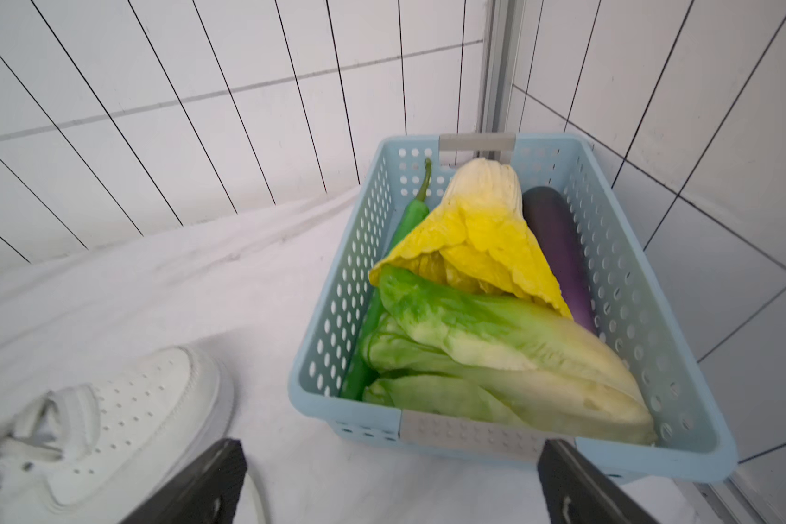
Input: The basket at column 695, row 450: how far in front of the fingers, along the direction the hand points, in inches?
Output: Around 1.3 in.
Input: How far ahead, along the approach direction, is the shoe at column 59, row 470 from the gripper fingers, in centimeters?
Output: Around 5.1 cm.
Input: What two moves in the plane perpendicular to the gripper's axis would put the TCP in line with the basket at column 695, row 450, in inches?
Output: 5.5 in to the right; 1.6 in down.
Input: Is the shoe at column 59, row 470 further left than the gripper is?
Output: Yes.
